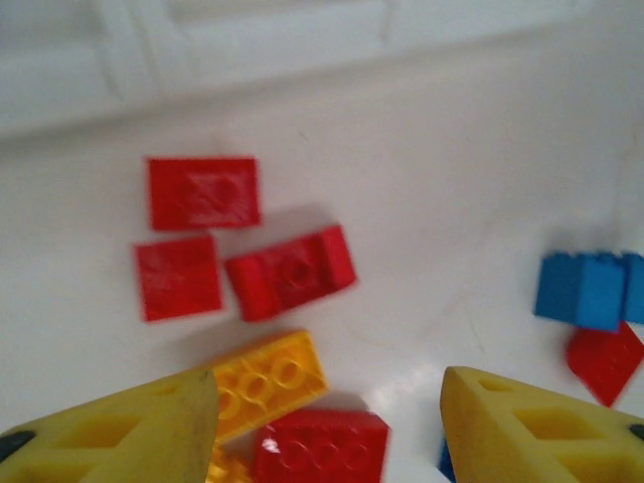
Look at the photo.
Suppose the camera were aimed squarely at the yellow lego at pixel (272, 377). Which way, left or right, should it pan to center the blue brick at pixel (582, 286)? right
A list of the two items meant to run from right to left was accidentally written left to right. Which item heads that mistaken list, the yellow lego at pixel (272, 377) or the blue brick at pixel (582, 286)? the yellow lego
